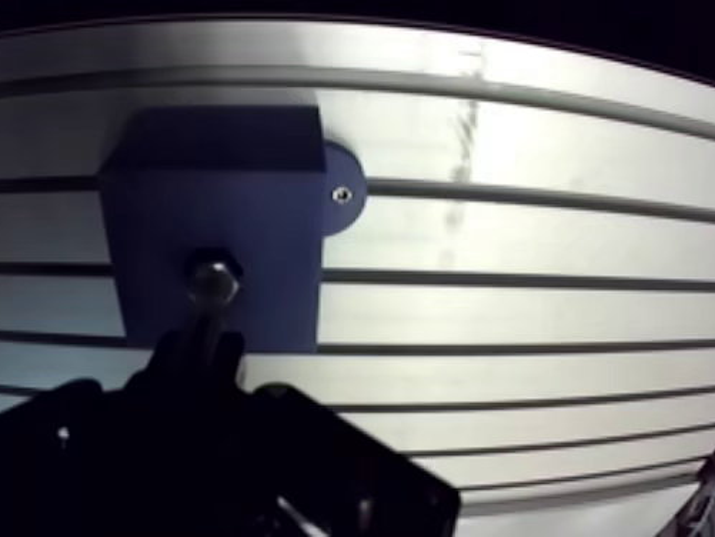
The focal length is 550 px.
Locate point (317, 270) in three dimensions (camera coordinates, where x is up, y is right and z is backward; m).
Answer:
(-0.001, -0.014, -0.187)

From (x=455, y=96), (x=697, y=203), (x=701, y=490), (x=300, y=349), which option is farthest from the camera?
(x=701, y=490)

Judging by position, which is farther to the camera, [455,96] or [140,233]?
[455,96]

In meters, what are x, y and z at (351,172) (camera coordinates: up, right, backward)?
(0.041, -0.002, -0.234)

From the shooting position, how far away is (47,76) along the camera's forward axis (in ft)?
0.658

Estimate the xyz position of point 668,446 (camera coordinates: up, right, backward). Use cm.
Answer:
(-15.2, 27.8, -40.8)

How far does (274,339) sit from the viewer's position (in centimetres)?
20.1

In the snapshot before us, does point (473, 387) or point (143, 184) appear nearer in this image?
point (143, 184)

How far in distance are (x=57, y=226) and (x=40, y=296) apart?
50 mm

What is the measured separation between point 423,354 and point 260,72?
0.593 ft

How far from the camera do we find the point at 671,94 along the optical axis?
23.1 cm

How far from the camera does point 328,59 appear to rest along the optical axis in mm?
213

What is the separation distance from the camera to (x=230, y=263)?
0.587 feet

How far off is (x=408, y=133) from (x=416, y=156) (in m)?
0.011

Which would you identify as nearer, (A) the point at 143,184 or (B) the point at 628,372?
(A) the point at 143,184

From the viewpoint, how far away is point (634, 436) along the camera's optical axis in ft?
1.292

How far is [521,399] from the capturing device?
1.127 ft

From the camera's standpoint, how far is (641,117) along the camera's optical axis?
0.797ft

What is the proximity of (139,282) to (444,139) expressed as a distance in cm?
14.3

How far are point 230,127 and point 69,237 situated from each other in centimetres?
11.7

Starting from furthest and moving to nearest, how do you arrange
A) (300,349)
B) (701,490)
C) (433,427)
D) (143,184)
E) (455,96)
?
(701,490), (433,427), (455,96), (300,349), (143,184)

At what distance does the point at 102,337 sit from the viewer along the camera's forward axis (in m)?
0.290

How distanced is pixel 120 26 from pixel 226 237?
10.6 cm
